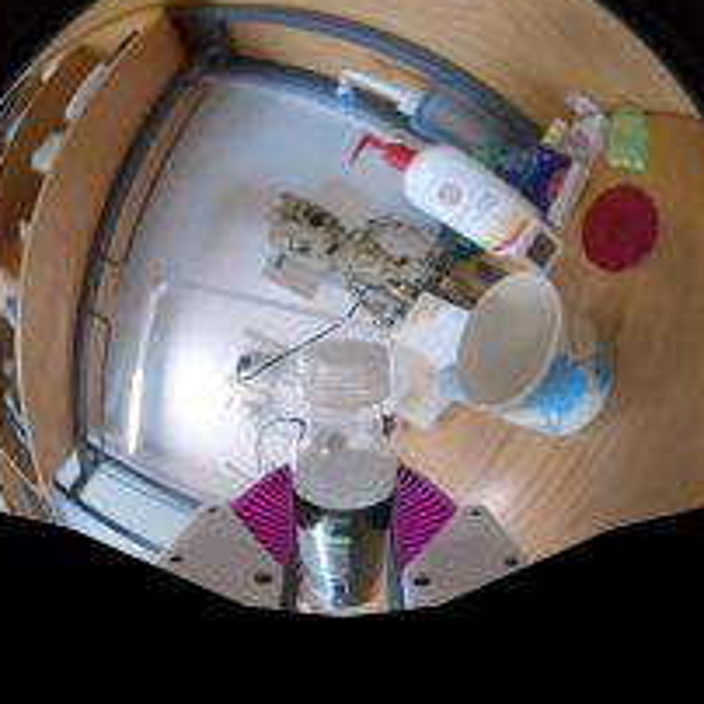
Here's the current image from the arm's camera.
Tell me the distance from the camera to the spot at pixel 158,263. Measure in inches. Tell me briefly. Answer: 17.1 inches, roughly.
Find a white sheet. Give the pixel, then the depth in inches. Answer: 196,371, 19.7 inches
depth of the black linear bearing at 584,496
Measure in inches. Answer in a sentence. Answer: I'd need a view that shows the black linear bearing, and this one doesn't.
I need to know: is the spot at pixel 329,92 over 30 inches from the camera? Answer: no
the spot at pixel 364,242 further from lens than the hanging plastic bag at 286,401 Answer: I can't see the hanging plastic bag here.
